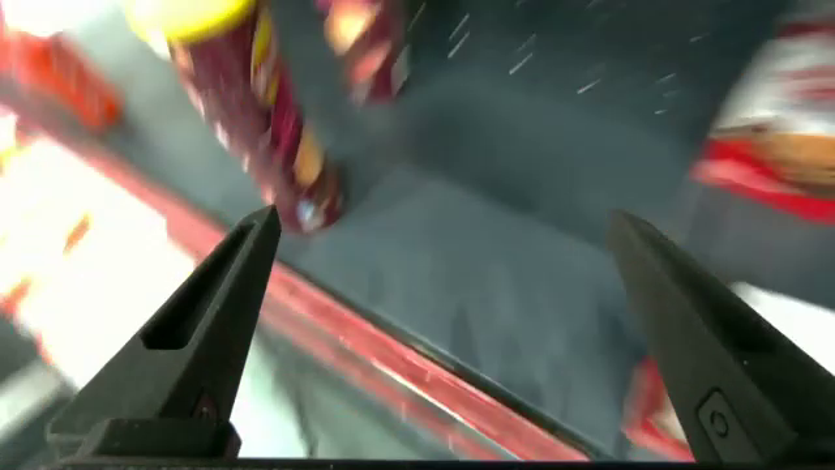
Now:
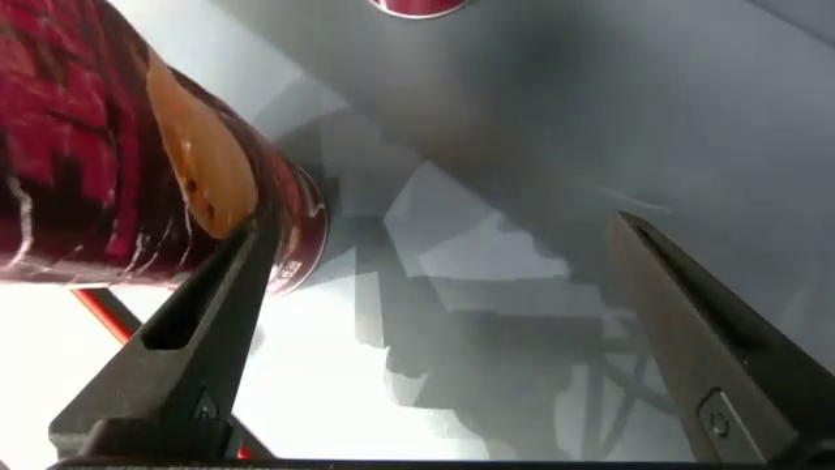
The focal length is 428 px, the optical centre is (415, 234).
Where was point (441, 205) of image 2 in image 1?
[390, 167]
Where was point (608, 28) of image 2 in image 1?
[464, 86]
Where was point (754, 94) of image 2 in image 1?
[535, 102]
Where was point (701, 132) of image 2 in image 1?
[512, 120]
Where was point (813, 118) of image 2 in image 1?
[562, 107]
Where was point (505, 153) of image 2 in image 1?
[420, 142]
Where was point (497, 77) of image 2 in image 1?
[413, 113]
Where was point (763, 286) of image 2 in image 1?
[549, 175]
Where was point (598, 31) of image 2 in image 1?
[459, 88]
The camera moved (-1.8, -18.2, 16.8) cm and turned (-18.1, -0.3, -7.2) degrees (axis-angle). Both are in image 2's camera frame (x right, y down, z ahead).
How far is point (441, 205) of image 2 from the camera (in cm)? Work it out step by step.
In image 1: (390, 167)
Lens distortion: small
With the camera's turn undone = (390, 167) rotated by (18.1, 0.3, 7.2) degrees = (408, 13)
Parallax in y = 13 - 205 = -192 px
Pixels from centre = 13 - 234 = -221 px
Depth = (focal length * move down - pixels from centre * move ahead) / parallax = (428 * (-18.2) - (-221) * 16.8) / (-192) = (-7789.6 - (-3712.8)) / (-192) = -4076.8 / (-192) = 21.2 cm
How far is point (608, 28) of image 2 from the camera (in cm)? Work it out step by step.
In image 1: (464, 86)
Lens distortion: small
With the camera's turn undone = (464, 86) rotated by (18.1, 0.3, 7.2) degrees = (507, -81)
Parallax in y = -81 - 28 = -109 px
Pixels from centre = -81 - 234 = -315 px
Depth = (focal length * move down - pixels from centre * move ahead) / parallax = (428 * (-18.2) - (-315) * 16.8) / (-109) = (-7789.6 - (-5292)) / (-109) = -2497.6 / (-109) = 22.9 cm
